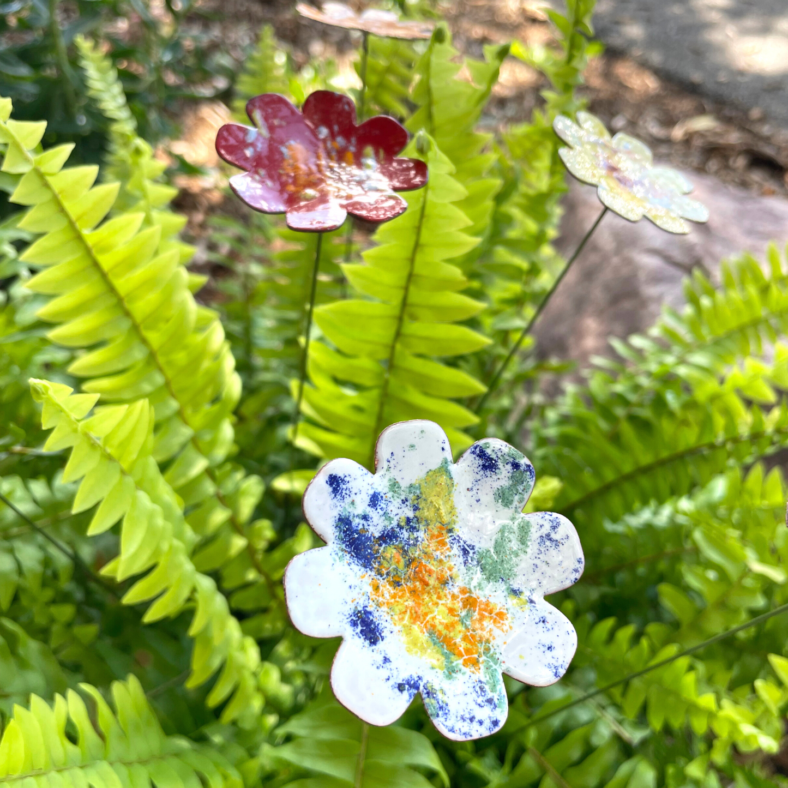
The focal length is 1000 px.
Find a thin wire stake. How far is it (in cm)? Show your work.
Location: (306, 335)
Edges: (294, 440), (320, 232)
Apparent size = sqrt((320 - 294)^2 + (440 - 232)^2) = 210 px
Real size ≈ 7.8 cm
Depth = focal length * real size / apparent size = 1000 * 7.8 / 210 = 37.1 cm
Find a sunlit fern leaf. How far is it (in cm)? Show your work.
Location: (149, 533)
Edges: (61, 384), (253, 713)
Apparent size = sqrt((253 - 61)^2 + (713 - 384)^2) = 381 px
Real size ≈ 11.5 cm
Depth = focal length * real size / apparent size = 1000 * 11.5 / 381 = 30.2 cm
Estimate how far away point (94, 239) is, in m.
0.331
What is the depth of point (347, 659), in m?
0.270
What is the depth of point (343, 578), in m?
0.281
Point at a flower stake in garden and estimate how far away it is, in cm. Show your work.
Location: (318, 168)
Edges: (247, 104), (384, 221)
Apparent size = sqrt((384 - 247)^2 + (221 - 104)^2) = 180 px
Real size ≈ 5.7 cm
Depth = focal length * real size / apparent size = 1000 * 5.7 / 180 = 31.7 cm
